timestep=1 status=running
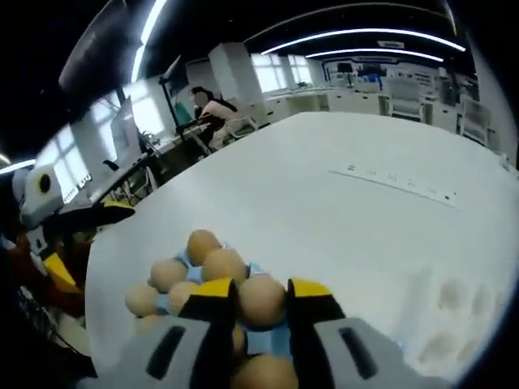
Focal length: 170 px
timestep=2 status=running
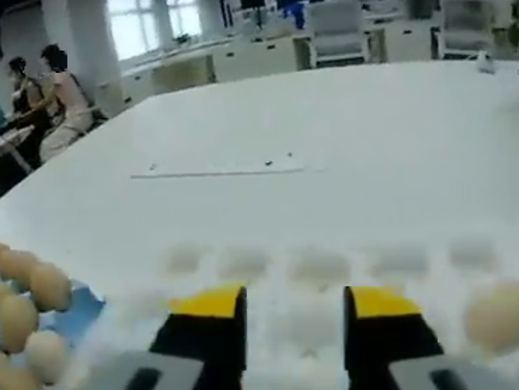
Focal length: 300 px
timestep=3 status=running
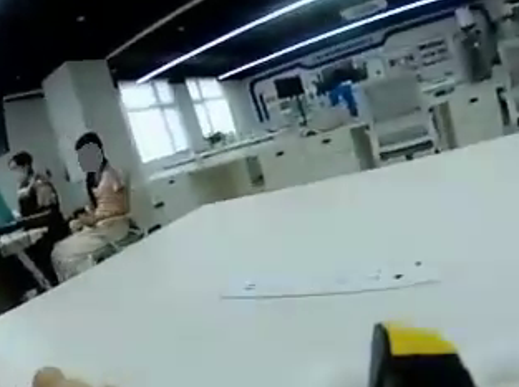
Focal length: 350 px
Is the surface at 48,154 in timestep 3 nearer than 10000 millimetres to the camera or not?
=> Yes.
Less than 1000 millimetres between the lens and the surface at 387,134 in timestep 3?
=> No.
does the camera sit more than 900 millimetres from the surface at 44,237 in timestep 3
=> Yes.
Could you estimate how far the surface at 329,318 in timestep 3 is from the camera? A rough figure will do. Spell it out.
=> Three hundred forty-two millimetres.
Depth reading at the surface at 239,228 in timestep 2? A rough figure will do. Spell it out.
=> Two hundred eighty-six millimetres.
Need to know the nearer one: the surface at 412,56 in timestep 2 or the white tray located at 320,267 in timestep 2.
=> The white tray located at 320,267 in timestep 2.
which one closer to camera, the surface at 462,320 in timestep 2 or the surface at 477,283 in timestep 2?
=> The surface at 462,320 in timestep 2.
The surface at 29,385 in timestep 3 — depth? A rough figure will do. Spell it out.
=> Two hundred ninety-three millimetres.
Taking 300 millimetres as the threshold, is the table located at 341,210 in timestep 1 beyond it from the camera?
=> No.
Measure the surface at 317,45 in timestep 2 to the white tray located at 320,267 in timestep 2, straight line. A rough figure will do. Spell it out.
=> Two thousand three hundred three millimetres.
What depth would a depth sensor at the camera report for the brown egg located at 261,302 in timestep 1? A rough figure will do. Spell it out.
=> Ninety-five millimetres.
